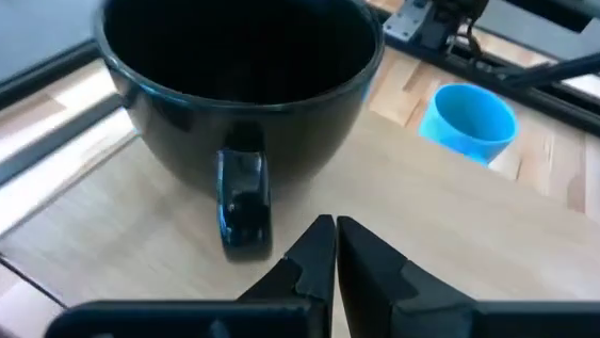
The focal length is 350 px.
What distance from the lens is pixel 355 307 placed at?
0.263 ft

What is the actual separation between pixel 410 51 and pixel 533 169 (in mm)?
255

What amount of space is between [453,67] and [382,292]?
56.5 centimetres

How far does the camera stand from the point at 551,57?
2.113 ft

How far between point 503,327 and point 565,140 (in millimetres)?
582

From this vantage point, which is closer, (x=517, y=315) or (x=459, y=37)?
(x=517, y=315)

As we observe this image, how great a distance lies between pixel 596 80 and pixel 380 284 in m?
0.742

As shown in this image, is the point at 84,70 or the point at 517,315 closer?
the point at 517,315

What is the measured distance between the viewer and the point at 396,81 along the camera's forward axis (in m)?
0.515

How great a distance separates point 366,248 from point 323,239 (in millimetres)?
11

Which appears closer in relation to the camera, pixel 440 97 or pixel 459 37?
pixel 440 97

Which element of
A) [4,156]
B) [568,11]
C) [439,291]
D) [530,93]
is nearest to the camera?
[439,291]

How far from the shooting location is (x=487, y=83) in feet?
1.752

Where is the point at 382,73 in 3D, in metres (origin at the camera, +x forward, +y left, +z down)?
(0.522, -0.125, -0.146)

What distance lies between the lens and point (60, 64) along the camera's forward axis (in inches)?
16.68

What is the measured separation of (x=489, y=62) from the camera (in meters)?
0.559

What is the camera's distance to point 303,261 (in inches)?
2.85

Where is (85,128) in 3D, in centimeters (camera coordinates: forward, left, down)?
(38.6, 23.9, -4.5)

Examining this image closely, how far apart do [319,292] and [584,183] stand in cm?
52.8

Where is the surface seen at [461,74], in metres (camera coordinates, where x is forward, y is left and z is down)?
(0.543, -0.258, -0.151)

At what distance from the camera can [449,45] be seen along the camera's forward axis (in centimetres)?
54.7

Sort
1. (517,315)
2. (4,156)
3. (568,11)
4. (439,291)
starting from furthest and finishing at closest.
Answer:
(568,11), (4,156), (439,291), (517,315)

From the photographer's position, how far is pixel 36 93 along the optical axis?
16.04 inches
